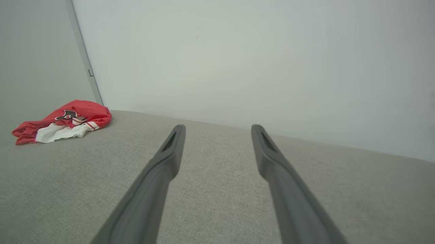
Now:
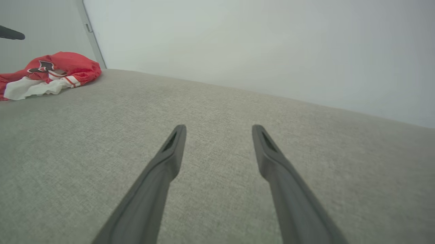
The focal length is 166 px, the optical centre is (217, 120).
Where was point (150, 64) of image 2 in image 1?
[146, 103]
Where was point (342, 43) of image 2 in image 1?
[292, 90]
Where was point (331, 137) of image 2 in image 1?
hidden
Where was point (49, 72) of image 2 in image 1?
[73, 119]
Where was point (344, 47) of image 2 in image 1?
[293, 93]
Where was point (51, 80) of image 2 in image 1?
[75, 125]
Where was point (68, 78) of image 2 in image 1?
[89, 123]
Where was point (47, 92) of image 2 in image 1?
[74, 135]
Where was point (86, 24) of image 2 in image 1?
[88, 70]
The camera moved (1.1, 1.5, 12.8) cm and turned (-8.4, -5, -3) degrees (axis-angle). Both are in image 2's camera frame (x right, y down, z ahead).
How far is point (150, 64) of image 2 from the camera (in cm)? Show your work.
Match in image 1: (146, 103)
Lens distortion: small
Corrected for the turn = (146, 103) rotated by (8.4, 5, 3) degrees = (163, 75)
Disparity in x = 163 - 150 = 13 px
Pixels from centre = 163 - 217 = -54 px
Depth = (focal length · move right - pixels from centre · move ahead) / disparity = (166 · 1.1 - (-54) · 12.8) / 13 = (182.6 - (-691.2)) / 13 = 873.8 / 13 = 67.2 cm
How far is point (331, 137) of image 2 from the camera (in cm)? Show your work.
Match in image 1: hidden, so can't triangulate
Depth ≈ 20.1 cm
